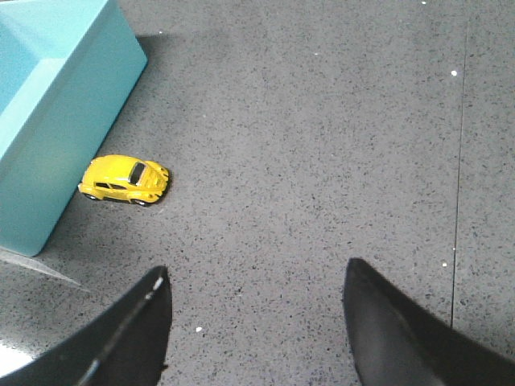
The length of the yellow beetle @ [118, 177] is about 3.7in.
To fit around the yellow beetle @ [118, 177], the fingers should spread 1.9in.
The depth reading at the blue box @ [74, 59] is 17.1in.
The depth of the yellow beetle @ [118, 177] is 16.1in.
